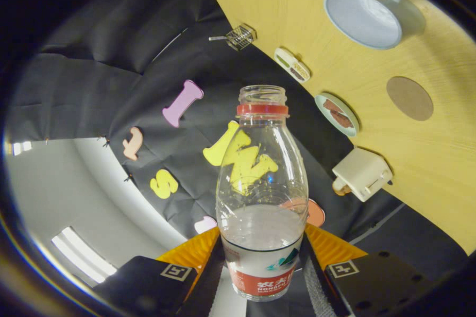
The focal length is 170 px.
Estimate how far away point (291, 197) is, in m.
0.096
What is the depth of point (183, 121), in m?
0.897
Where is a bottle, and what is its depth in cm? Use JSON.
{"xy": [262, 185], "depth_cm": 9.3}
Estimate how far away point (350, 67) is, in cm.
28.7
